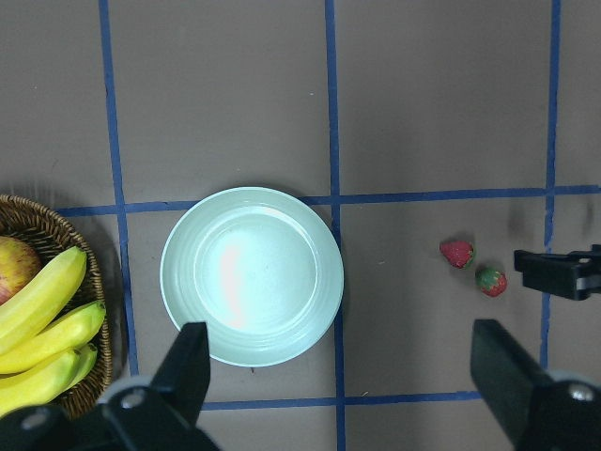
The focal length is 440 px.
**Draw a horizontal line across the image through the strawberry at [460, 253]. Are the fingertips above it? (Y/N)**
N.

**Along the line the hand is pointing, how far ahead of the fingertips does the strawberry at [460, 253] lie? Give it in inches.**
I'd say 12.2 in.

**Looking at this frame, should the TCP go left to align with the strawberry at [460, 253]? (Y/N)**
N

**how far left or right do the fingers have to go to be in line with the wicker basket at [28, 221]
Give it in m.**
0.319 m left.

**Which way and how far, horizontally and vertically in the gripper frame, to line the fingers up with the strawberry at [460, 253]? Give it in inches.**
It's 5.7 in right and 2.2 in down.

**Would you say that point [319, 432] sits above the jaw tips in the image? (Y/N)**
N.

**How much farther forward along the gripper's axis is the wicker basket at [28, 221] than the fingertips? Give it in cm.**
Still 30.7 cm.

